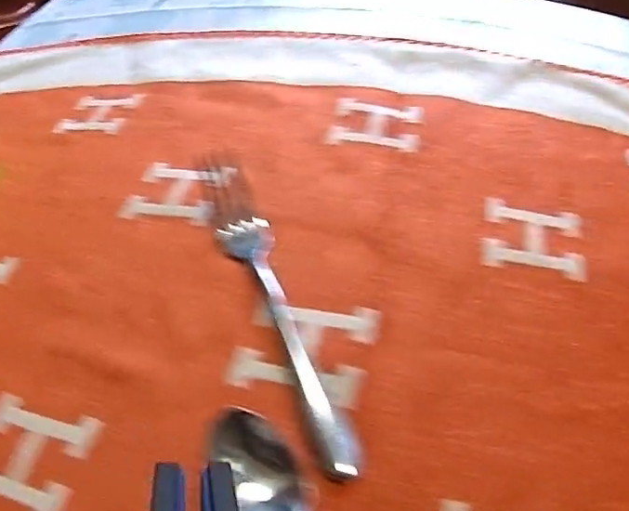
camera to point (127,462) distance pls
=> ~7 inches
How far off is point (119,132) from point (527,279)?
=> ~9 inches
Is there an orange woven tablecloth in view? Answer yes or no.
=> yes
